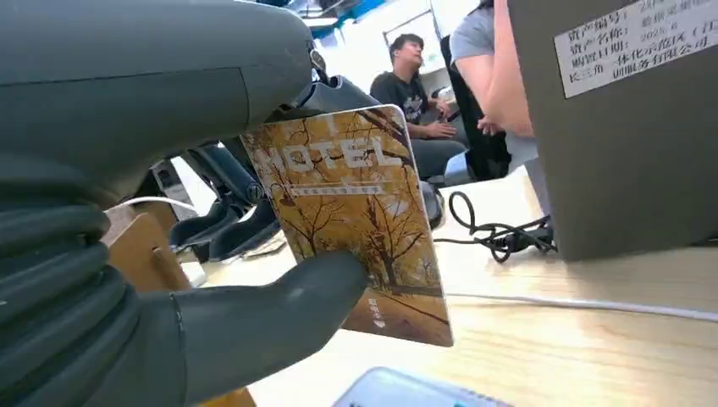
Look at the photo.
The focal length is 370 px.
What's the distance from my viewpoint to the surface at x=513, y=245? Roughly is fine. 25 centimeters
